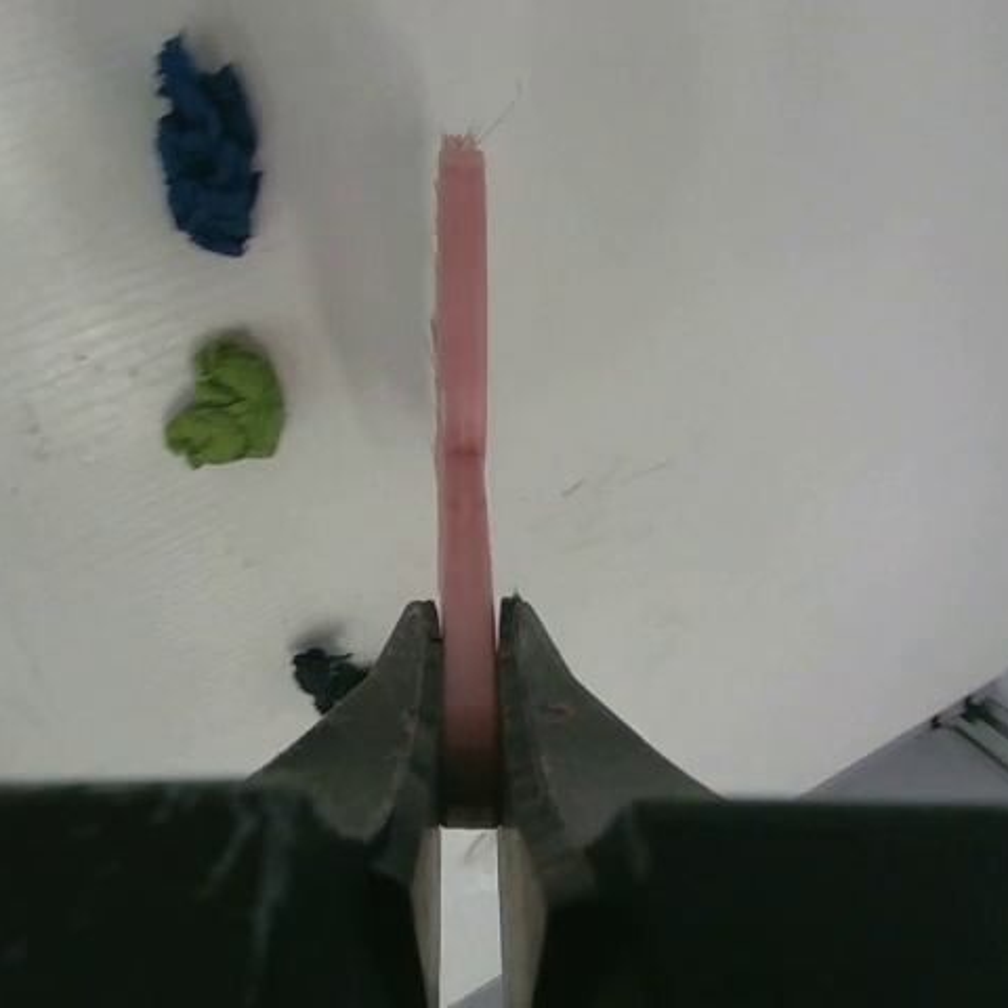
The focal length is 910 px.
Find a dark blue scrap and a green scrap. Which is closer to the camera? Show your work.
Dark blue scrap: pixel (204, 141), depth ≈ 26.3 cm
Green scrap: pixel (223, 431), depth ≈ 30.4 cm
Depths: 26.3 < 30.4
Closer: dark blue scrap
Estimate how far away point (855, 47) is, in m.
0.342
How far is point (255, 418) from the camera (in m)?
0.306
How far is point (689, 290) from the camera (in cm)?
36.5
